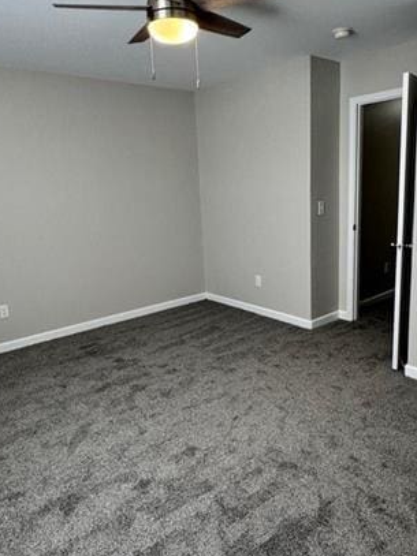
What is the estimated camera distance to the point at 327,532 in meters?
1.86

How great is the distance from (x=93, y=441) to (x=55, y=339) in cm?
194

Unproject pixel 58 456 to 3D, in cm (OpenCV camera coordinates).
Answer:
(-85, 102, 251)

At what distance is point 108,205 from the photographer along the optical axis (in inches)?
178

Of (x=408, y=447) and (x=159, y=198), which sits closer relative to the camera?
(x=408, y=447)

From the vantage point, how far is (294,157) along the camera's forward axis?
405 centimetres

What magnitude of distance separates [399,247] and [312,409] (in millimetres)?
1299

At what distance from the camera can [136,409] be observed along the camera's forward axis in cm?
297

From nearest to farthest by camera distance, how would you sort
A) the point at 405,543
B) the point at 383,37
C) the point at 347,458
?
the point at 405,543
the point at 347,458
the point at 383,37

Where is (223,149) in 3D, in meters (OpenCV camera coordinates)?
(0.18, -1.45, 4.81)

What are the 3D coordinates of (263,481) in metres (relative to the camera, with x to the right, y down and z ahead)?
(0.28, 1.02, 2.19)

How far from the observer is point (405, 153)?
9.67 feet

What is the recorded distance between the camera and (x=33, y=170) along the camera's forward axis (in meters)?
4.03

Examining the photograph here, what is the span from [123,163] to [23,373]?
2.30 m

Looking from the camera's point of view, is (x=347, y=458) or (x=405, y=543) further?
(x=347, y=458)

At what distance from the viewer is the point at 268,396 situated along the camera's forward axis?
301cm

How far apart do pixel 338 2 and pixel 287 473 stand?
9.06ft

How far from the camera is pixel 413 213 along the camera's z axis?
301 cm

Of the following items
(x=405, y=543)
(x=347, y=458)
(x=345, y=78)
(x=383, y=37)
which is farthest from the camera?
(x=345, y=78)

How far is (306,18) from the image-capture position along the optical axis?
2.84 metres

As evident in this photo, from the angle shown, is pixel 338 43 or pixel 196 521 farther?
pixel 338 43

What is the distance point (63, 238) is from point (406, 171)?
10.3ft

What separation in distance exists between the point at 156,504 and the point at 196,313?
2.92 meters
